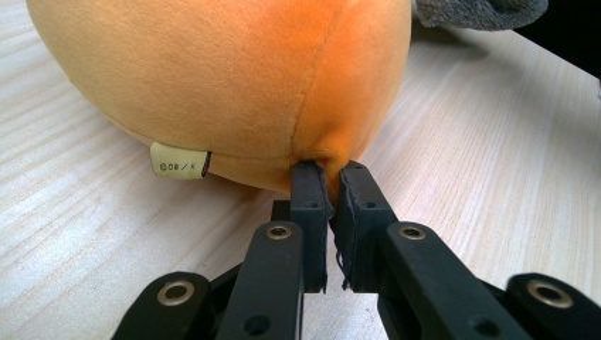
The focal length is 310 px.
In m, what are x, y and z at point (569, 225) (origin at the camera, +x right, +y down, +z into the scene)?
(0.154, 0.032, 0.175)

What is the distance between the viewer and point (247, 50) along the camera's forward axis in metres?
0.083

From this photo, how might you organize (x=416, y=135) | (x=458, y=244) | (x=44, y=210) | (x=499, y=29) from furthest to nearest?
(x=499, y=29)
(x=416, y=135)
(x=458, y=244)
(x=44, y=210)

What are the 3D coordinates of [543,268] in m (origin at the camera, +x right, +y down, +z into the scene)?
(0.122, 0.049, 0.153)

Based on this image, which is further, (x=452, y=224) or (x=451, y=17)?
(x=451, y=17)

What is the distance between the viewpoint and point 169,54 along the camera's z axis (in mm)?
84

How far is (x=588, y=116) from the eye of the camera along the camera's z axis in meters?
0.255

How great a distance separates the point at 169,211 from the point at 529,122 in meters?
0.252

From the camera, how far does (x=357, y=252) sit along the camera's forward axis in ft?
0.255

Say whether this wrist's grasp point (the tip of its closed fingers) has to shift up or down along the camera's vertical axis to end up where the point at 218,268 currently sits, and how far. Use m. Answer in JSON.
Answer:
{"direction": "down", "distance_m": 0.030}

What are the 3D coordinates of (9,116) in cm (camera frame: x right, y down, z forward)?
(-12.2, -2.2, 12.8)

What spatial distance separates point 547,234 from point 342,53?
163mm

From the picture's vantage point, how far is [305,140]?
85 millimetres

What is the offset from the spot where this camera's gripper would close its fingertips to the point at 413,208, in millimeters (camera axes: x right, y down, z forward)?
(47, 12, 41)

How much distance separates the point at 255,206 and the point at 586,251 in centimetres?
18.2

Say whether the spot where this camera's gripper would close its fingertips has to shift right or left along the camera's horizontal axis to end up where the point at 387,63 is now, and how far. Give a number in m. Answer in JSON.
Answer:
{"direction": "right", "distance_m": 0.018}

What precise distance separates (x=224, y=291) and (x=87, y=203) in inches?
3.29

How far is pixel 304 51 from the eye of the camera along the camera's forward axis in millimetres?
85

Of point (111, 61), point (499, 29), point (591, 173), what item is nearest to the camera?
point (111, 61)

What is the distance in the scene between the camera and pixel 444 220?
155 millimetres

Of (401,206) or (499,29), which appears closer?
(401,206)

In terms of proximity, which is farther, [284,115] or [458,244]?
[458,244]

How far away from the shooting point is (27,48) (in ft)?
0.494

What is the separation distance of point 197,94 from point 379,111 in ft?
0.181

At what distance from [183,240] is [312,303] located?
0.055 meters

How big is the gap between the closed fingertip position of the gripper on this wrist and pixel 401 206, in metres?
0.058

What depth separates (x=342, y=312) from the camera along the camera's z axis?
0.117m
